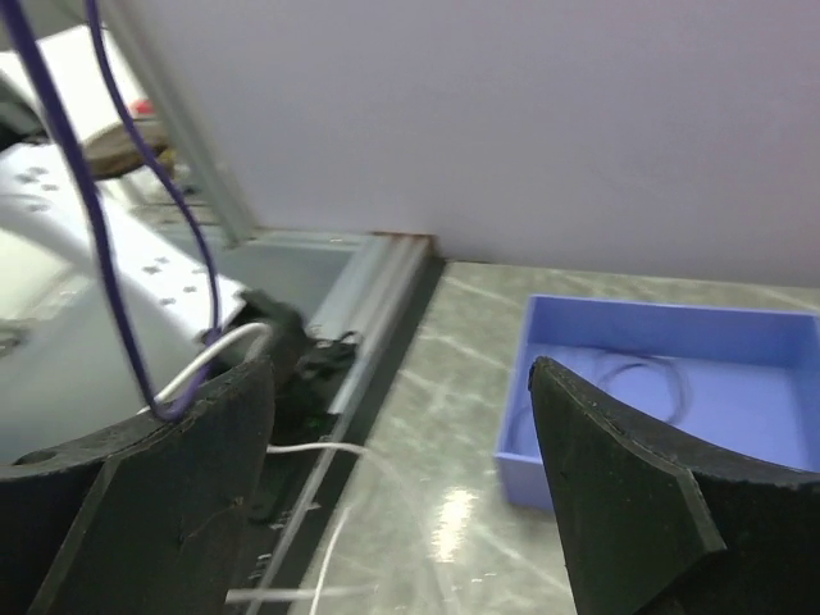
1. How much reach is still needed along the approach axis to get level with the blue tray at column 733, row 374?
About 156 mm
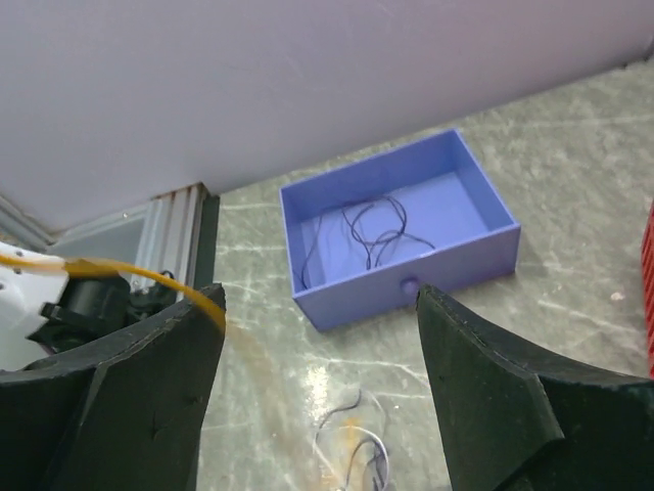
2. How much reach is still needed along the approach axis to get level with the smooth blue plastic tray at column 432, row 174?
About 323 mm
